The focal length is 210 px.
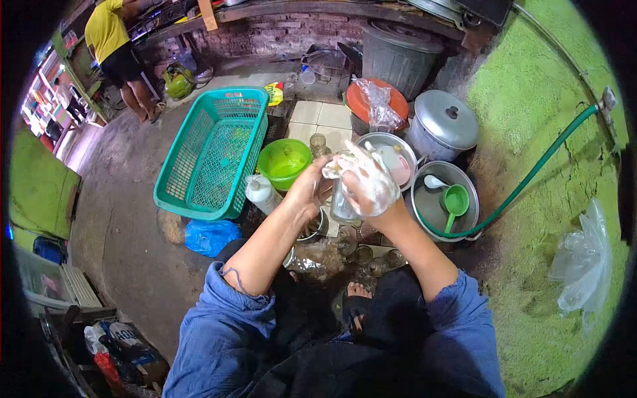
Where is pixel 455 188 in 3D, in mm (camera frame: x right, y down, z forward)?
(601, -26, 790)

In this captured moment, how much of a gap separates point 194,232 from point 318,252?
559mm

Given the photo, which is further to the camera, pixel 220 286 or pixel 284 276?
pixel 284 276

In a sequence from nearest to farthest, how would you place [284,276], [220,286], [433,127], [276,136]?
[220,286] < [284,276] < [433,127] < [276,136]

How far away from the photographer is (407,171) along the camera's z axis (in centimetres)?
86.8

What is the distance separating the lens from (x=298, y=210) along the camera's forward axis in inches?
12.38

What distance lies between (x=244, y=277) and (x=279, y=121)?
2.901ft

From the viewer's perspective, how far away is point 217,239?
75.4 cm

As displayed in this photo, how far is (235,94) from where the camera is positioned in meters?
0.86

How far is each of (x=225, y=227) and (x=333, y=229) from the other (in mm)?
476

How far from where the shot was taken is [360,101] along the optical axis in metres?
0.85

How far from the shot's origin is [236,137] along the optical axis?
0.94 metres

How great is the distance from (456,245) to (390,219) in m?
0.74

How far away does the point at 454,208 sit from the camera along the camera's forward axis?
0.78 meters

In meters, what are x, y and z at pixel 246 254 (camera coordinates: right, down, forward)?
(-0.121, 0.094, 0.297)

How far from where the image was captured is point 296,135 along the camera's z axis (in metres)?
1.10

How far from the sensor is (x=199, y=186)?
0.85 meters

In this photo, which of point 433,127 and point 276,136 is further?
point 276,136

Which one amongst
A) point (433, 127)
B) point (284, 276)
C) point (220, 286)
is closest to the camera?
point (220, 286)

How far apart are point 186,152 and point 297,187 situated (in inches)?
31.74

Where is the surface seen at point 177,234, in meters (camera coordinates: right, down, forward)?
(-0.705, 0.193, 0.795)

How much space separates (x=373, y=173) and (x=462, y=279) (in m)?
0.24
